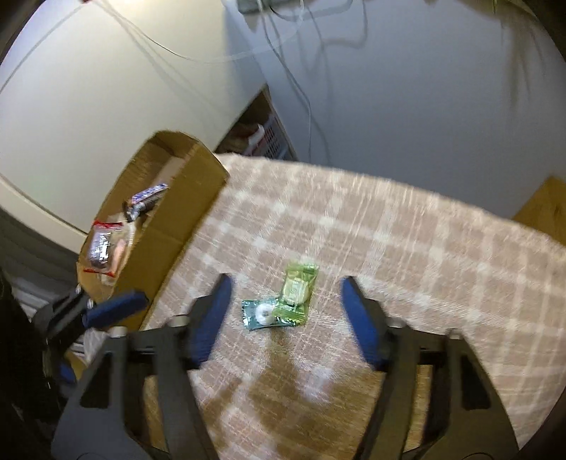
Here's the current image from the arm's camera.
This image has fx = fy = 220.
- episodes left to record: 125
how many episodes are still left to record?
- 125 episodes
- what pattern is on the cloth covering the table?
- checked / plaid
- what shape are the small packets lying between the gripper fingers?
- They're small, flat and roughly rectangular.
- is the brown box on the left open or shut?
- open, with items inside
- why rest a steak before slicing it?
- Resting lets the juices settle so less runs out when you cut it.
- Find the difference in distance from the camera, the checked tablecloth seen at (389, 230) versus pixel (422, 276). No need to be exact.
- That's about 25 mm.
